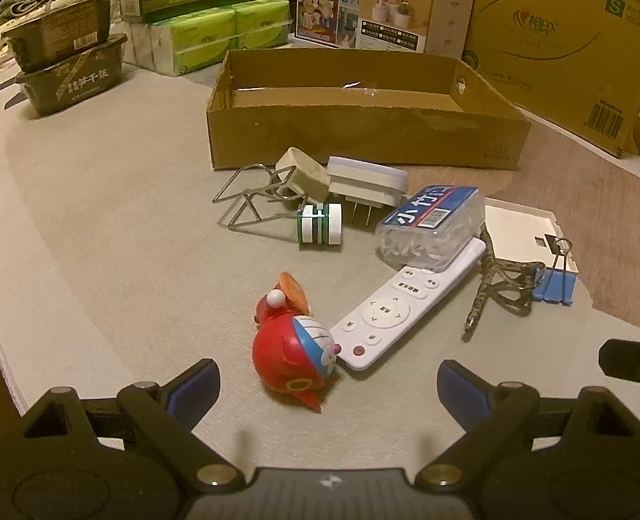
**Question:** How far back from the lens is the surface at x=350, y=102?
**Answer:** 48.0 centimetres

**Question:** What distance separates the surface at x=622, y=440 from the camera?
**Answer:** 5.4 centimetres

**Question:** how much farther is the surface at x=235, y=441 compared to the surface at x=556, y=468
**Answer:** 13.8 centimetres

